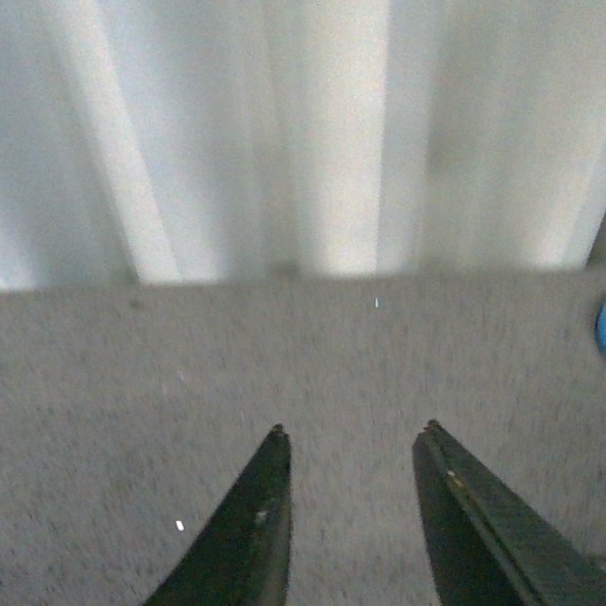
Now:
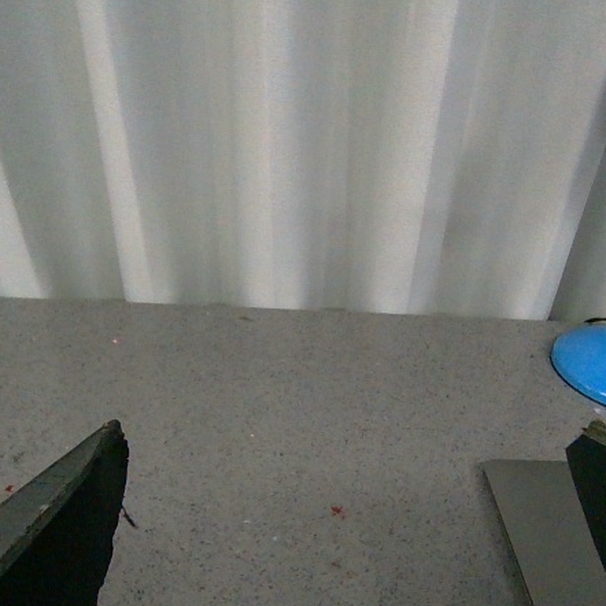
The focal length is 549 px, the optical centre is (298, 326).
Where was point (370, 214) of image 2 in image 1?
[303, 129]
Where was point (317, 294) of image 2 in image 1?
[242, 257]
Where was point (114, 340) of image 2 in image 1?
out of view
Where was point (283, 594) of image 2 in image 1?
out of view
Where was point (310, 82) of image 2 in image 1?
out of view
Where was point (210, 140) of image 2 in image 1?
[22, 28]
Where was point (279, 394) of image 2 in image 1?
[163, 442]
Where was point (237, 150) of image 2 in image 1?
[65, 40]
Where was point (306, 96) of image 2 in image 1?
out of view
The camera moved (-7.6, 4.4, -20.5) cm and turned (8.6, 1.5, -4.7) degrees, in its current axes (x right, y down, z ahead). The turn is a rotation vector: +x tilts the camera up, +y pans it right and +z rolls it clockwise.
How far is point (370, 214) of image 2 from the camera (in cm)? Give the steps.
Same point in image 1: (303, 129)
Lens distortion: small
Without the rotation = (303, 129) rotated by (-8.6, -1.5, 4.7) degrees = (301, 218)
Shift in x = 301 − 370 = -69 px
Pixels from centre = 301 − 298 = 3 px
Depth = (focal length × move right − pixels from centre × move ahead) / shift = (549 × (-7.6) − 3 × (-20.5)) / (-69) = (-4172.4 − (-61.5)) / (-69) = -4110.9 / (-69) = 59.6 cm
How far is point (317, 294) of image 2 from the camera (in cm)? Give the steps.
Same point in image 1: (242, 257)
Lens distortion: small
Without the rotation = (242, 257) rotated by (-8.6, -1.5, 4.7) degrees = (230, 335)
Shift in x = 230 − 317 = -87 px
Pixels from centre = 230 − 298 = -68 px
Depth = (focal length × move right − pixels from centre × move ahead) / shift = (549 × (-7.6) − (-68) × (-20.5)) / (-87) = (-4172.4 − 1394) / (-87) = -5566.4 / (-87) = 64.0 cm
